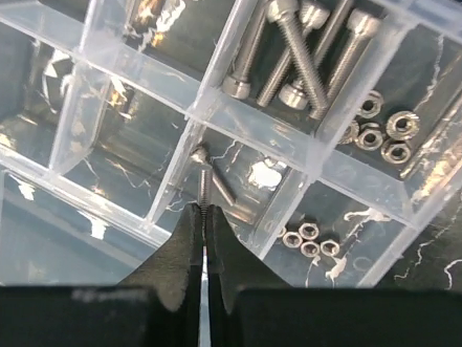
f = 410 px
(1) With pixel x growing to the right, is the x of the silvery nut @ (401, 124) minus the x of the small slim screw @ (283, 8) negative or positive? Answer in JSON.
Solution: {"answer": "positive"}
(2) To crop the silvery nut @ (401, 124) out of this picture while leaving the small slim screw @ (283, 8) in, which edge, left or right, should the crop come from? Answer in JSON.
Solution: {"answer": "right"}
